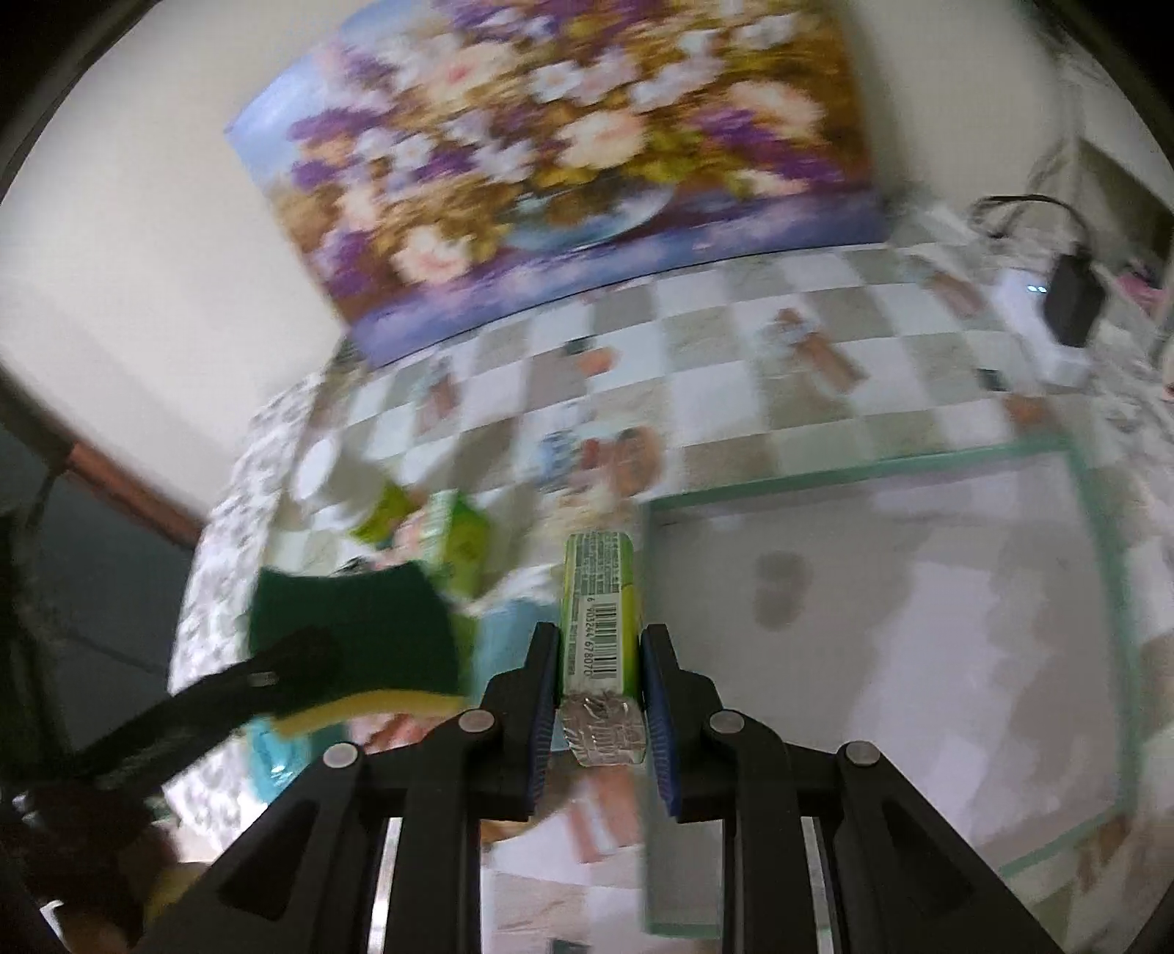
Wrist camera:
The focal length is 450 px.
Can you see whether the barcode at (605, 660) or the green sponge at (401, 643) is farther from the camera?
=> the green sponge
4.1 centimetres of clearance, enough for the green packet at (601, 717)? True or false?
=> true
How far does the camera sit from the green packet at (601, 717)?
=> ~0.105 metres
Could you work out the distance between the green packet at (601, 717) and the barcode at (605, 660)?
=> ~0.015 metres
